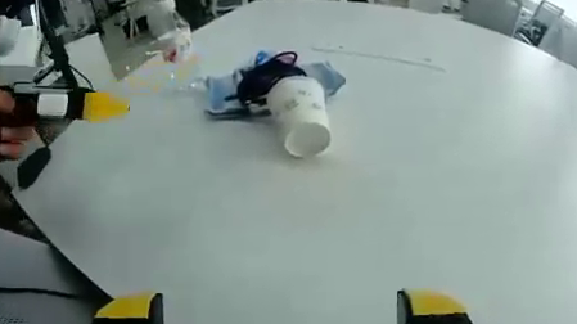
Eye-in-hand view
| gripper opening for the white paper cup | 5.9 cm |
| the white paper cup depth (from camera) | 29.3 cm |
